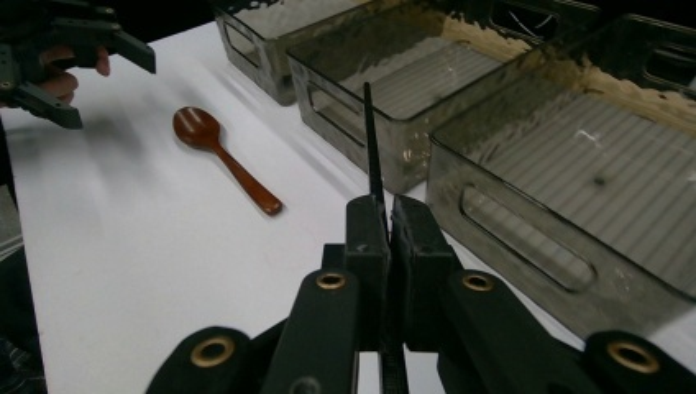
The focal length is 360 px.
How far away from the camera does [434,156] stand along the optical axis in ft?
0.75

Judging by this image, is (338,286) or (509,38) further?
(509,38)

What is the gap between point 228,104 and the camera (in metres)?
0.41

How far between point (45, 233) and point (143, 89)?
0.737ft

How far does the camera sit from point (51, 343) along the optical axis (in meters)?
0.23

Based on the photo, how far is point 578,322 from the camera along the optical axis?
201mm

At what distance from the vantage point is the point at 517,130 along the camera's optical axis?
12.38 inches

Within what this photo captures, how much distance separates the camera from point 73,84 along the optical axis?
34.2 centimetres

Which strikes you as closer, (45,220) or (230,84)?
(45,220)

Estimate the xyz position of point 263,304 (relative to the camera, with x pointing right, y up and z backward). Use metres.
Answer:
(-0.057, -0.072, -0.240)

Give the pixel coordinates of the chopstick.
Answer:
[371,140]

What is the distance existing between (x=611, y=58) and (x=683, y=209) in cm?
16.5

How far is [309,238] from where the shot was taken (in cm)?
27.3

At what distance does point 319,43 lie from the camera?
1.106ft

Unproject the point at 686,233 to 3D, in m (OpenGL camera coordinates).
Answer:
(0.239, -0.026, -0.250)

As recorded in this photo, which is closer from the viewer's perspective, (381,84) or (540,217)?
(540,217)

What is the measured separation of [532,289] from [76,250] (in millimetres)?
341

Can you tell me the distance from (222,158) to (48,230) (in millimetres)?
157
